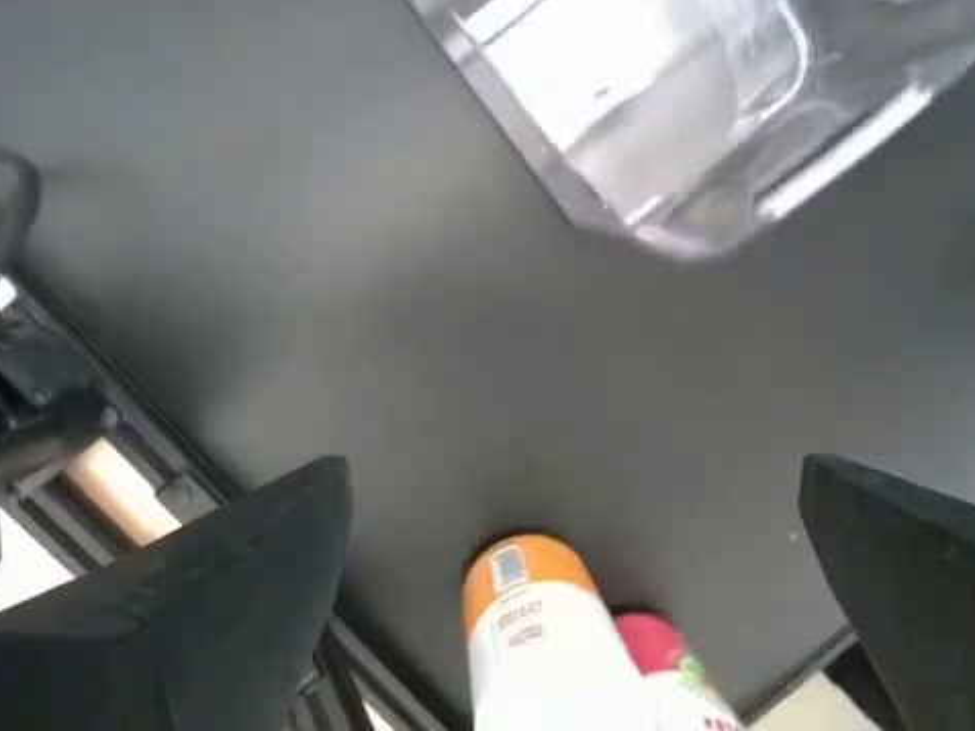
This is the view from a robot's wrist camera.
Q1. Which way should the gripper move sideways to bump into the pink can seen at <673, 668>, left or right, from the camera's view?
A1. Right

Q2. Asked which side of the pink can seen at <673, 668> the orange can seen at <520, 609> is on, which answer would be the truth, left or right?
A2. Left

